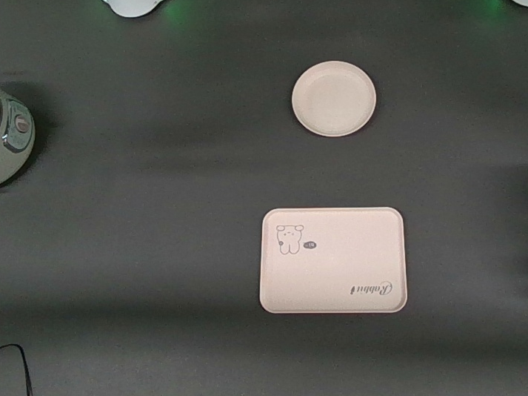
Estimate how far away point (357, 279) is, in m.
1.01
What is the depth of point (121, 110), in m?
1.17
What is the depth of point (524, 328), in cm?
96.5
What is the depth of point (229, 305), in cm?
100.4
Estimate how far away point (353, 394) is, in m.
0.94
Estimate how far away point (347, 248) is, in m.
1.03
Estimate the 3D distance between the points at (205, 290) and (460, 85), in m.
0.75
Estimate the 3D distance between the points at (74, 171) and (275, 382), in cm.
65.6
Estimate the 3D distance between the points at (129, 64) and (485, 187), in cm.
91.2
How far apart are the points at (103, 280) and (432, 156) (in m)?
0.77
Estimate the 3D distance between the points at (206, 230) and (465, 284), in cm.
56.3
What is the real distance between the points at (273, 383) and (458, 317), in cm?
39.1
